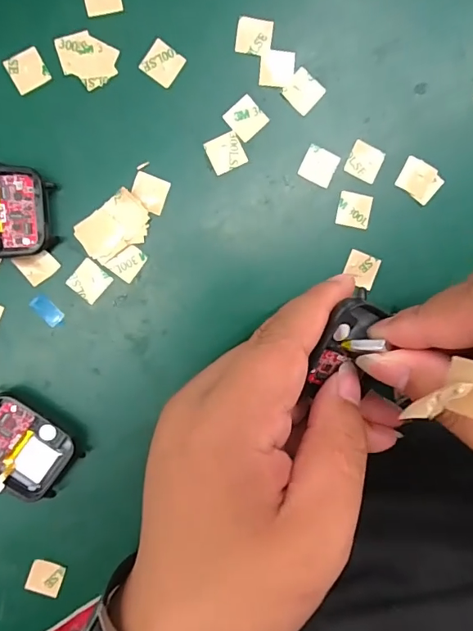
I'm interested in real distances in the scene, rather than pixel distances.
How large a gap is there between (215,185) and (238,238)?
0.084 ft

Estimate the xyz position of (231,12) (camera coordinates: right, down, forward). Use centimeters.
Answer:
(-0.2, -13.3, 20.2)

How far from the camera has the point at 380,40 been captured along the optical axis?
20.4 cm

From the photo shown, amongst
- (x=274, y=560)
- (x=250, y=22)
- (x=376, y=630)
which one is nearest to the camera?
(x=274, y=560)

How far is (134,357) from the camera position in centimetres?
20.9

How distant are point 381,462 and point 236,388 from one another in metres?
0.132

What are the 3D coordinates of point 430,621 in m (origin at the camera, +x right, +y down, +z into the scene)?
(0.075, 0.119, 0.178)

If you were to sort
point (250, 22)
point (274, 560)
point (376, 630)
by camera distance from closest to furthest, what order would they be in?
point (274, 560) < point (376, 630) < point (250, 22)

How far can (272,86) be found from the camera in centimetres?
20.5

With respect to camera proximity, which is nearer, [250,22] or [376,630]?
[376,630]

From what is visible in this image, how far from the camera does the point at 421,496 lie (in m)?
0.222

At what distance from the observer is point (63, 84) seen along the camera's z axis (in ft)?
0.651

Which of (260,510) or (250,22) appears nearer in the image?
(260,510)

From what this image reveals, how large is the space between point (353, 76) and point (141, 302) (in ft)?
0.457

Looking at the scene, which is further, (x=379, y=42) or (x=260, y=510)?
(x=379, y=42)

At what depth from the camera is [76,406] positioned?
0.210 m

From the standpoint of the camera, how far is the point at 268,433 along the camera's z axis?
0.472 ft

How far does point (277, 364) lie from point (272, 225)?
0.084 meters

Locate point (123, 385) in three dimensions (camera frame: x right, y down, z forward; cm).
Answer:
(-5.2, 3.2, 21.1)

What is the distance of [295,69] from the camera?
20.5 cm

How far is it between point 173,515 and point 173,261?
107mm

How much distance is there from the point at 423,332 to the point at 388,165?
0.309ft

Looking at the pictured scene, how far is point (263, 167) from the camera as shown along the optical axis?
208mm
